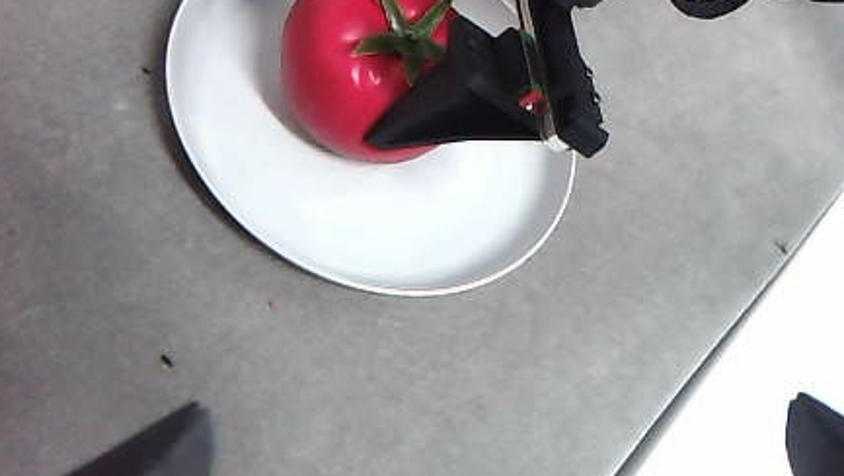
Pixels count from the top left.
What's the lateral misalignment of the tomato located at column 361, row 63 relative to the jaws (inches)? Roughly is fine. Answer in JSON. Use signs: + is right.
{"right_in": -2}

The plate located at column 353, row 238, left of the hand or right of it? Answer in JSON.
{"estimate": "left"}

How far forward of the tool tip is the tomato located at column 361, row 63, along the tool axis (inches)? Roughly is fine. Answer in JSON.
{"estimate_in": 10}

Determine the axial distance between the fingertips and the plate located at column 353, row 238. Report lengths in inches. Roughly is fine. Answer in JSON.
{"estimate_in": 9}

